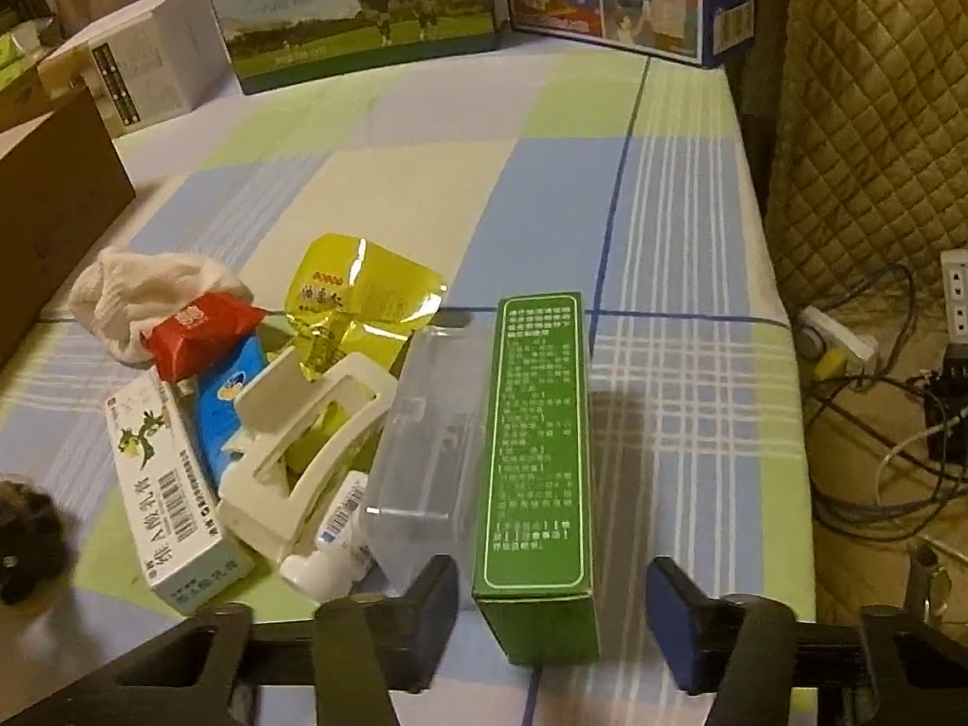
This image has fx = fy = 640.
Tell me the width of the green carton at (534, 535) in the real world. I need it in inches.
1.2 inches.

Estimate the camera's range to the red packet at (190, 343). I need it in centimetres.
27.3 centimetres.

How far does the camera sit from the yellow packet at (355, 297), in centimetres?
28.0 centimetres.

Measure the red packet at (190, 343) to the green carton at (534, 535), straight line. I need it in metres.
0.214 metres.

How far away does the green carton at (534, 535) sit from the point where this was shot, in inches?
6.5 inches.

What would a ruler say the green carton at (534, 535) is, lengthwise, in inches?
4.9 inches.

